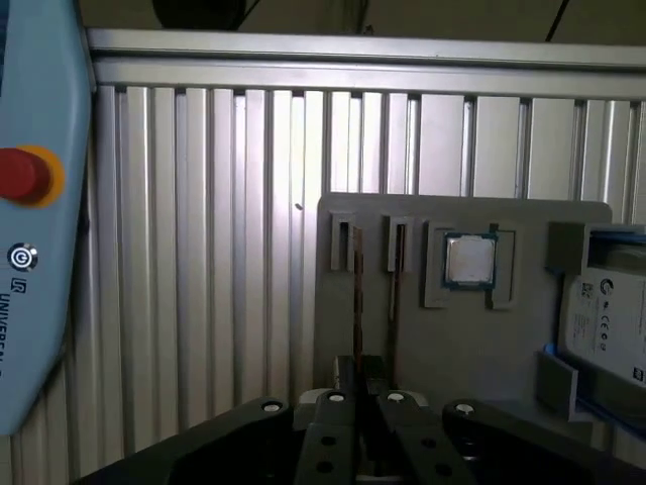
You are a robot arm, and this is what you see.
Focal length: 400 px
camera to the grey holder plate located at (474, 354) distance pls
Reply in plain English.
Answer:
The depth is 28.1 cm.
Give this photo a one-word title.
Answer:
Workbench
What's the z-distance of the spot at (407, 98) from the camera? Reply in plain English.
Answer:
27.1 cm from the camera.
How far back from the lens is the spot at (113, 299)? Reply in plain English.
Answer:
Close to 27.5 cm.
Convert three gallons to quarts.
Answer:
12 quarts
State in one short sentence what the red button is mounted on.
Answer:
The red button is on the light blue control panel at the left.
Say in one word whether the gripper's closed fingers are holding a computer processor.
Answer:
No
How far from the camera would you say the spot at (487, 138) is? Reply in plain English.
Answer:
Around 27.4 cm.
